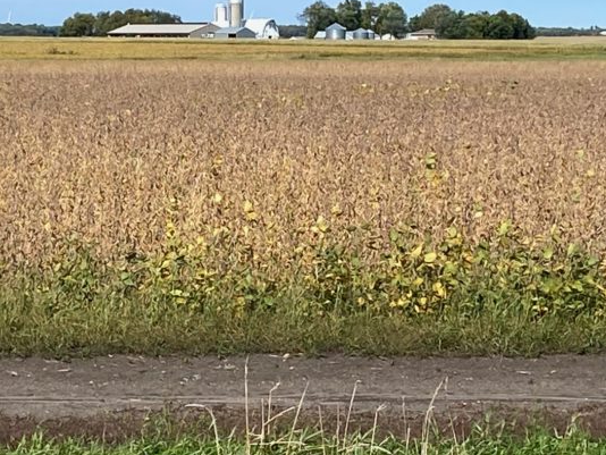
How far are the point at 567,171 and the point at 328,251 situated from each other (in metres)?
5.06

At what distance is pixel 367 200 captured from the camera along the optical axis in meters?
12.3

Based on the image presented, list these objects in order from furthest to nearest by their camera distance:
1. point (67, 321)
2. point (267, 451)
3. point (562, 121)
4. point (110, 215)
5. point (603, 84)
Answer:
point (603, 84), point (562, 121), point (110, 215), point (67, 321), point (267, 451)

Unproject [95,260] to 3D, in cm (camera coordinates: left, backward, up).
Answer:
(177, -1029, -28)

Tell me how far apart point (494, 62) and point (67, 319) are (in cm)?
5831

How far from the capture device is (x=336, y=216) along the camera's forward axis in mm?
10891

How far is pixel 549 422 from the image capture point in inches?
273

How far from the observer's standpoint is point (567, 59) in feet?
239

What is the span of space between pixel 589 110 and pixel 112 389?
73.7 feet

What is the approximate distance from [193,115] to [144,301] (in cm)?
1582

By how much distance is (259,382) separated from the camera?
7658 millimetres

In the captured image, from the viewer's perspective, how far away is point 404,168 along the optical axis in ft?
48.8

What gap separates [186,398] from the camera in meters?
7.27

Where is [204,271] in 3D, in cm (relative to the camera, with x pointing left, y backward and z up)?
(79, -977, -36)

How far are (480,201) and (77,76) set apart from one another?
112 feet

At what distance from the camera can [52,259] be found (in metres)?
10.3

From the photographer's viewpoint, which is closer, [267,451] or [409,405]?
[267,451]

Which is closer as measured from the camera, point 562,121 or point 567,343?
point 567,343

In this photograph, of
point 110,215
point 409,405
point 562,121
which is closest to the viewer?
point 409,405

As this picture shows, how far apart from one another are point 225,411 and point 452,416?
128 cm

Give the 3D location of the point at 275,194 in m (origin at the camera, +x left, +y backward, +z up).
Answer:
(0.29, -12.45, 0.34)

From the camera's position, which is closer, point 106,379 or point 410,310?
point 106,379

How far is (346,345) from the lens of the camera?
8.50 m
